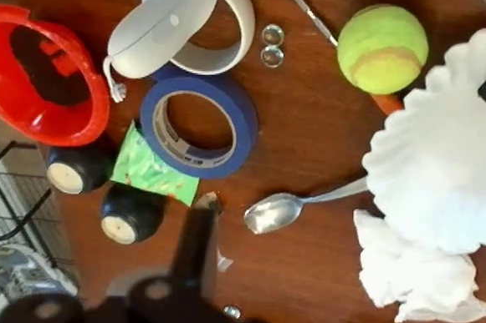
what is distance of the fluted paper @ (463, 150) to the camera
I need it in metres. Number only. 0.466
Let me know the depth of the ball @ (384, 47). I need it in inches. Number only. 16.4
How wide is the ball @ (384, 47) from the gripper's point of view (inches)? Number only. 2.5
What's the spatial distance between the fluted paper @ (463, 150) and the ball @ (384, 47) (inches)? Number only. 4.4
